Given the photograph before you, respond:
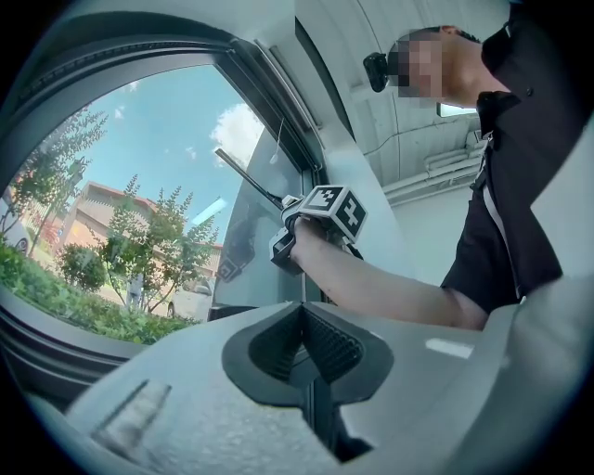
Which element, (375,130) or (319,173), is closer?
(319,173)

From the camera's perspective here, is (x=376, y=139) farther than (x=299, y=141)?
Yes

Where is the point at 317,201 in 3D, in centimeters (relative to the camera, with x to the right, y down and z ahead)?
(2.8, -4.9, 20.6)

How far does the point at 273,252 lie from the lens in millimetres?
237

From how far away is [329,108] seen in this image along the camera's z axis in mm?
947

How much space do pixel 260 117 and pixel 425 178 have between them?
6.977 ft

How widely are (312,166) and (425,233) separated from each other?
6.564ft

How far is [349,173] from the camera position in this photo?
0.67 meters

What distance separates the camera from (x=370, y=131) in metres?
1.33

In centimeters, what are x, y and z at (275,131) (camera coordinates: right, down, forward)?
(-10.6, -45.6, 53.1)

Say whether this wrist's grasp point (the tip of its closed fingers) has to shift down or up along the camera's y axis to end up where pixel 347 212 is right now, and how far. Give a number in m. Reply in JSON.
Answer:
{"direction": "up", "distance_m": 0.084}

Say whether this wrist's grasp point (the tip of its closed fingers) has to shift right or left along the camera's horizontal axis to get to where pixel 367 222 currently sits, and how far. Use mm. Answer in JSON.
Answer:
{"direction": "right", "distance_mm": 259}

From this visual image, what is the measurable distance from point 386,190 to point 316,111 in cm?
141.2

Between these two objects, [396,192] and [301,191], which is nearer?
[301,191]

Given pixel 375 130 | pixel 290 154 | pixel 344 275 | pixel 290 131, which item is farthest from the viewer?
pixel 375 130

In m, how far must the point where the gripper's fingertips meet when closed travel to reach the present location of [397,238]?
0.46

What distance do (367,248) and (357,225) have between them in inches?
12.92

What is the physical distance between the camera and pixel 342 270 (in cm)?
17.5

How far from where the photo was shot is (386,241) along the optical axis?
44.8 cm

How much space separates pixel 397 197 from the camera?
1807 mm

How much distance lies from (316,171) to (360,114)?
1229 millimetres

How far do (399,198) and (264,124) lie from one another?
2123 millimetres

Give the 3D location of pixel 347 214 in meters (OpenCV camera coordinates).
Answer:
(0.068, -0.028, 0.189)

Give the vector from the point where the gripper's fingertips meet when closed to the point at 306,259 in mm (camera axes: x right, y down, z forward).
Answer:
(3, -17, 95)

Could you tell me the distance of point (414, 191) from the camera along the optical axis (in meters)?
1.66

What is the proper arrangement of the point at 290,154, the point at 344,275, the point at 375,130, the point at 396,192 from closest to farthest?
the point at 344,275
the point at 290,154
the point at 375,130
the point at 396,192

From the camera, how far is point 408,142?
1371 mm
